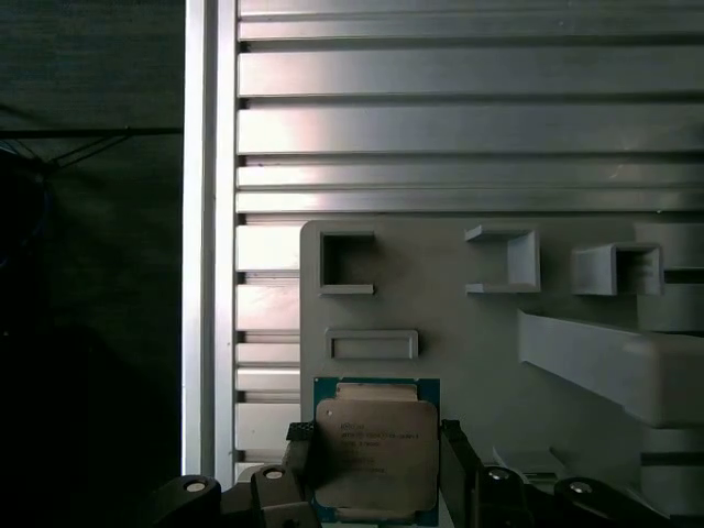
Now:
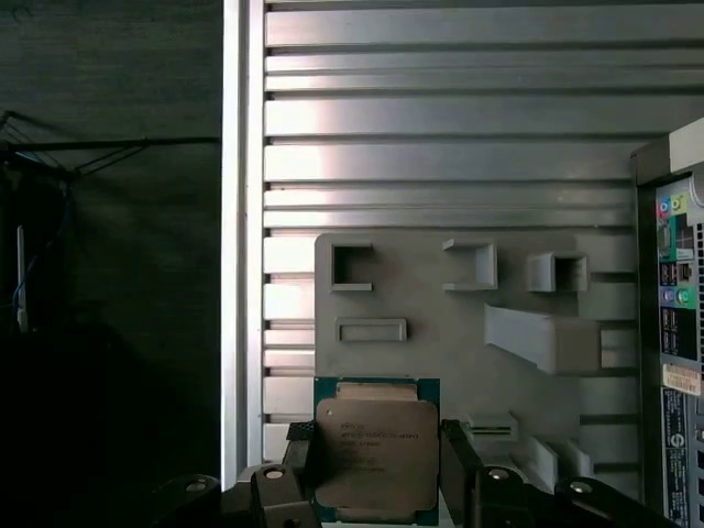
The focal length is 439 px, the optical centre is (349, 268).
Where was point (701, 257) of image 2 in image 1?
out of view
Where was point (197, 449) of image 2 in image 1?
hidden
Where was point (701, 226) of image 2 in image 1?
out of view
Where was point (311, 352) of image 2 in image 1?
[296, 372]
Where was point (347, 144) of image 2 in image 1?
[340, 108]
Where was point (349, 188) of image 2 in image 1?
[343, 163]
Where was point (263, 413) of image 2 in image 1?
[235, 449]
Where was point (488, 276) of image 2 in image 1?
[528, 275]
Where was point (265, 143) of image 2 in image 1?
[238, 106]
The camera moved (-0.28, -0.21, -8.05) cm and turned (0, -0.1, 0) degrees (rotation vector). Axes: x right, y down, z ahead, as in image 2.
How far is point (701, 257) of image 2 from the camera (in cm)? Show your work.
Match in image 1: out of view, so can't triangulate
Depth by eye ≈ 30.3 cm
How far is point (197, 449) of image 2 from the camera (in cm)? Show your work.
Match in image 1: hidden, so can't triangulate
Depth by eye ≈ 122.5 cm
